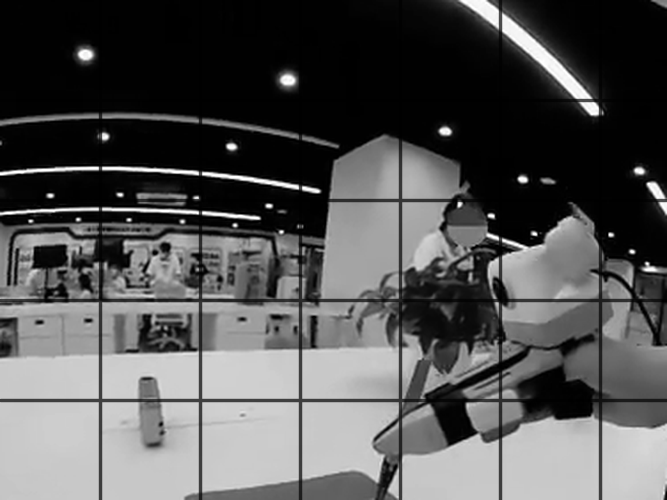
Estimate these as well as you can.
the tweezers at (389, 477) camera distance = 0.22 m
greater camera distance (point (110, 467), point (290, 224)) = point (290, 224)
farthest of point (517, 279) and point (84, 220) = point (84, 220)
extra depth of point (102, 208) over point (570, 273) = 4.53 m
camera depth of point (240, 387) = 0.72 m
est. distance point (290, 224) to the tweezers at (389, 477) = 5.21 m
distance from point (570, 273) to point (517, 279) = 0.04 m
